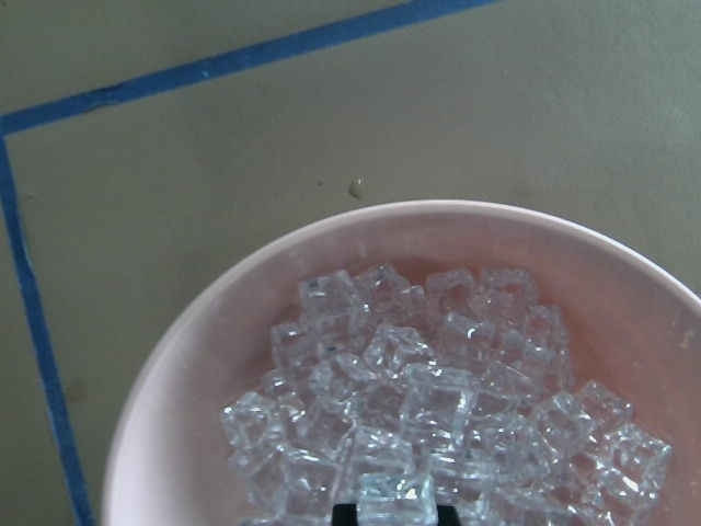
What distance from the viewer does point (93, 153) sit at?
252 millimetres

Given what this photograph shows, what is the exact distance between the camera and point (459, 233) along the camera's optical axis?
16.6 centimetres

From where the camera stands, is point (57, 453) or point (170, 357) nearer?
point (170, 357)

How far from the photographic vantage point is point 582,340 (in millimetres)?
194

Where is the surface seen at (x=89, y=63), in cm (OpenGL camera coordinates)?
(-13.0, 9.8, -25.0)

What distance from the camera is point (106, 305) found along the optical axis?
0.254m

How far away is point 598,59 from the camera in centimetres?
22.9

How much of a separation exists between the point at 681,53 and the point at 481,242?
0.476 feet

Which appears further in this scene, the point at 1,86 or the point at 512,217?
the point at 1,86

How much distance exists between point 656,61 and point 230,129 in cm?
19.8

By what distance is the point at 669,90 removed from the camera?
0.227 m

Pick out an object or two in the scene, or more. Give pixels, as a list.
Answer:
- ice cube (398, 493)

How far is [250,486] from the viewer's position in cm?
20.5

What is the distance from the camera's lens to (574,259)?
16.4 cm

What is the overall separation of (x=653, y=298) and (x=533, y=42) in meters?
0.134

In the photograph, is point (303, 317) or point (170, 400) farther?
point (303, 317)

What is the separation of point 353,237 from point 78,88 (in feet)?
0.596

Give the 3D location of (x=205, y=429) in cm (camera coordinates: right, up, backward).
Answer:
(-5.7, -6.5, -19.8)
